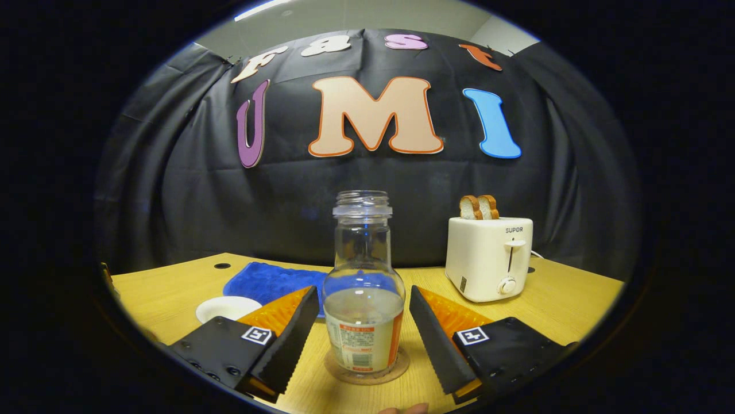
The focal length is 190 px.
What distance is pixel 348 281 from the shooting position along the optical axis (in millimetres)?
113

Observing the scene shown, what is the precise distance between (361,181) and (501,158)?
43.3 cm

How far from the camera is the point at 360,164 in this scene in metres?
0.470

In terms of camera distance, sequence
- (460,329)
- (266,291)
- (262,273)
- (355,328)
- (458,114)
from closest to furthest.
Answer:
1. (460,329)
2. (355,328)
3. (266,291)
4. (262,273)
5. (458,114)

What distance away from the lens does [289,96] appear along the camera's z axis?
0.469 meters

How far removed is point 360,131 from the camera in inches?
17.96

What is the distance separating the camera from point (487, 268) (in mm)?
244

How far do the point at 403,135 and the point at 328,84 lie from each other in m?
0.321

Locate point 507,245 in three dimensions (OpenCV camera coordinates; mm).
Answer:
(222, 62, 227)

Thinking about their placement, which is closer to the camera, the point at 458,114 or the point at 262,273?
the point at 262,273

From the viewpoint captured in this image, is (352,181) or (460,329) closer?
(460,329)

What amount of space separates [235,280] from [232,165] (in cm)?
44.6

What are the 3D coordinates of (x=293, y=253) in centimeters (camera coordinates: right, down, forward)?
(-23.4, 14.7, 52.3)

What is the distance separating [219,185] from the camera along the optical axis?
0.505m

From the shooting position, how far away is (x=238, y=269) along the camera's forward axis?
41.3 centimetres

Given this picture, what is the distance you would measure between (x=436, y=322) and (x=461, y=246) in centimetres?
28.8

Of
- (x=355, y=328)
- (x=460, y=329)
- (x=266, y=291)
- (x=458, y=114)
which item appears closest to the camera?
(x=460, y=329)

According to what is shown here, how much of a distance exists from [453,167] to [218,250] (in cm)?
89.7

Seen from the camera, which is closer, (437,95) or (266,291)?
(266,291)

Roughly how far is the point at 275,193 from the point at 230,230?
0.262 m

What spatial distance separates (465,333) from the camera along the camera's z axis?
0.061m

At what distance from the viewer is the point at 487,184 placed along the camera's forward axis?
441 millimetres

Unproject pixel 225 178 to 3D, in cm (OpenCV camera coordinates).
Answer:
(-50.5, -13.2, 49.8)
